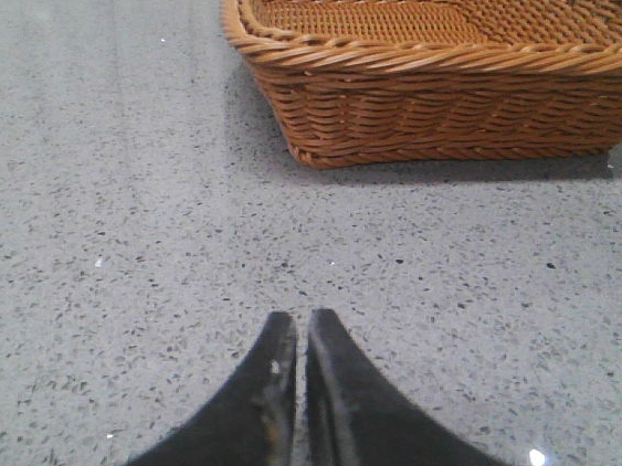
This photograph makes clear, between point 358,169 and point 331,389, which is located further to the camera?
point 358,169

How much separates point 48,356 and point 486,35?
0.391m

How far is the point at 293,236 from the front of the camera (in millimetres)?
218

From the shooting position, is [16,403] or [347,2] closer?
[16,403]

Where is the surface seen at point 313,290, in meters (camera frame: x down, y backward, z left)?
(0.020, -0.193, -0.001)

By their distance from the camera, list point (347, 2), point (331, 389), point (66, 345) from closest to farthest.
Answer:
point (331, 389)
point (66, 345)
point (347, 2)

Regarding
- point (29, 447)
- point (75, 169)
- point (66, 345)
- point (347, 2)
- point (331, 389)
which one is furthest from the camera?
point (347, 2)

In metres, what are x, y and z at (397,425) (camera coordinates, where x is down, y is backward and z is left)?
(0.024, -0.070, -0.011)

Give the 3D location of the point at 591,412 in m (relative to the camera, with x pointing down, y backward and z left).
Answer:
(0.051, -0.160, -0.080)

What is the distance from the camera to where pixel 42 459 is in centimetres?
13.7

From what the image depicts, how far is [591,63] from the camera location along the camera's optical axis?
0.708 feet

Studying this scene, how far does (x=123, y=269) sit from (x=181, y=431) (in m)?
0.139

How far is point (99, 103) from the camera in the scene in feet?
1.014

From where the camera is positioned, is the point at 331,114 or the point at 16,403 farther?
the point at 331,114

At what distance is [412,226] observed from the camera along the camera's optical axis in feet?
0.750

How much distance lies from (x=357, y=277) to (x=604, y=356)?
0.083 meters

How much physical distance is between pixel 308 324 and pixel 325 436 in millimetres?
26

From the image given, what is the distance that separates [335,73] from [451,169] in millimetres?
90

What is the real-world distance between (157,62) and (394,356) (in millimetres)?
283

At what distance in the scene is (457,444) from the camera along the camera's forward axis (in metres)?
0.066

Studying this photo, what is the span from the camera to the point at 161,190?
23.9 cm

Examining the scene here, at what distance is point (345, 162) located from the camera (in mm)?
262

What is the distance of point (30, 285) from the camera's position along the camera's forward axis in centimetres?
18.6
